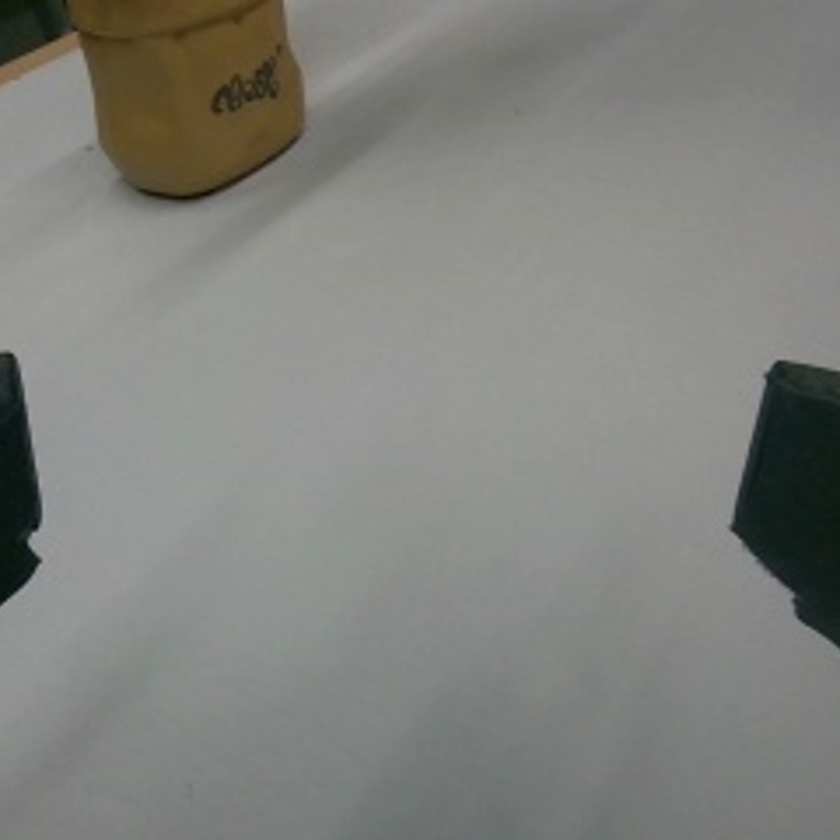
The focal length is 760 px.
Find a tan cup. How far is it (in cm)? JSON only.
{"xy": [194, 75], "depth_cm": 26.3}
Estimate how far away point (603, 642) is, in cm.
14.4
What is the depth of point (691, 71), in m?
0.31
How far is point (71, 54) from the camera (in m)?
0.44
